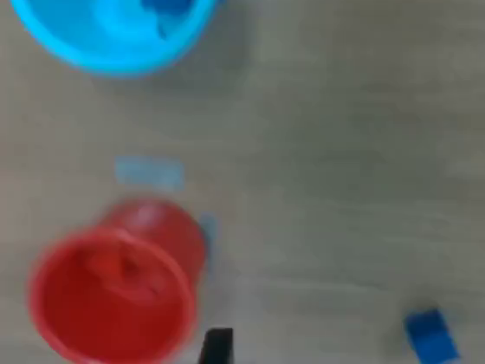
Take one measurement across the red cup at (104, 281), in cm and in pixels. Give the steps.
Physical span ~ 9.1 cm
Edges: (31, 281), (197, 281)
Span in the image = 197 - 31 = 166 px
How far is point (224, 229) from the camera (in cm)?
36.0
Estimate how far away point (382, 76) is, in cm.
32.4
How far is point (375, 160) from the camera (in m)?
0.34
